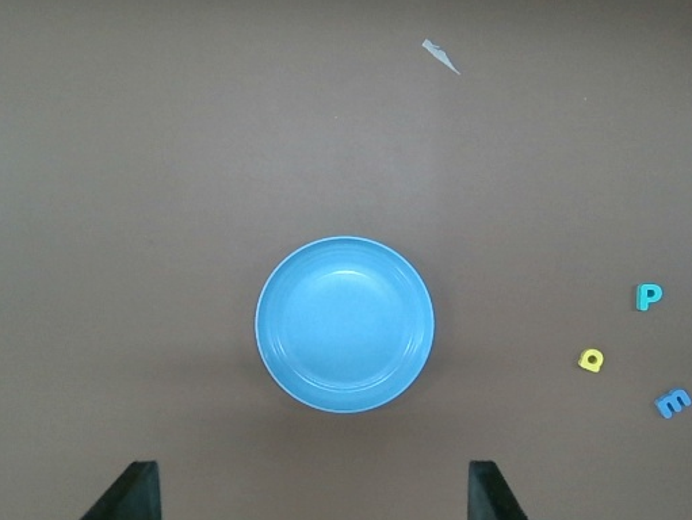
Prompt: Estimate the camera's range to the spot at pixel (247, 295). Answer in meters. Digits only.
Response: 0.600

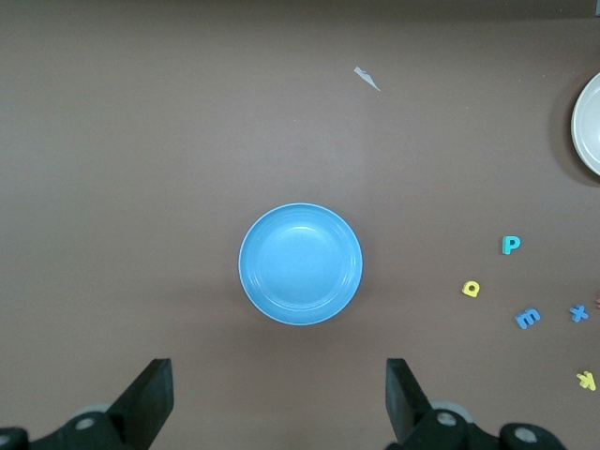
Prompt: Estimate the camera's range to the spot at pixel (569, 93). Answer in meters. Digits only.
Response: 0.597

